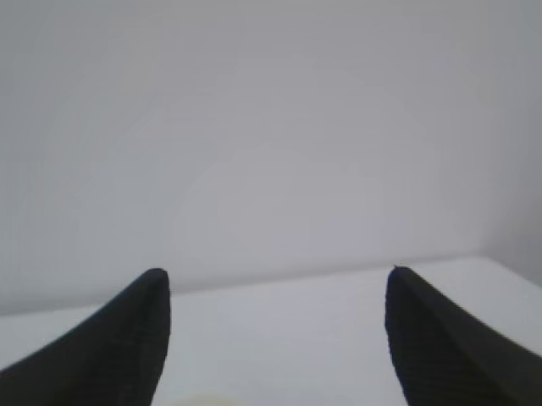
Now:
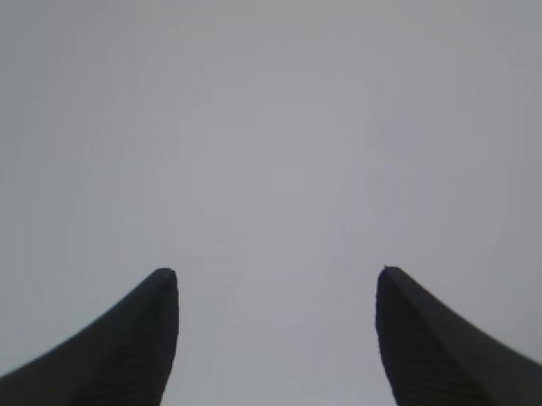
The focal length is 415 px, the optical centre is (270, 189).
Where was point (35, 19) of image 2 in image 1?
out of view
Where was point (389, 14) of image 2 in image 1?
out of view
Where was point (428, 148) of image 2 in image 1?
out of view
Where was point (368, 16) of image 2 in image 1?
out of view
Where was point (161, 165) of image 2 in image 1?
out of view
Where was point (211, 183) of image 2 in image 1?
out of view
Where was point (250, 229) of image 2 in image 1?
out of view
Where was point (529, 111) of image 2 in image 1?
out of view
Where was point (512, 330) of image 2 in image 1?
out of view
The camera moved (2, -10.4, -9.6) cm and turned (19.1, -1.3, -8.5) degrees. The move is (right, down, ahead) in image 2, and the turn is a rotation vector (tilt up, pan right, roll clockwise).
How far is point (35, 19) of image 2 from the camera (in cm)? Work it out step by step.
Same point in image 1: out of view, so can't triangulate
Depth by eye ≈ 49.5 cm
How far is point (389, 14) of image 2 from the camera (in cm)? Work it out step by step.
Same point in image 1: out of view, so can't triangulate
Depth by eye ≈ 49.7 cm
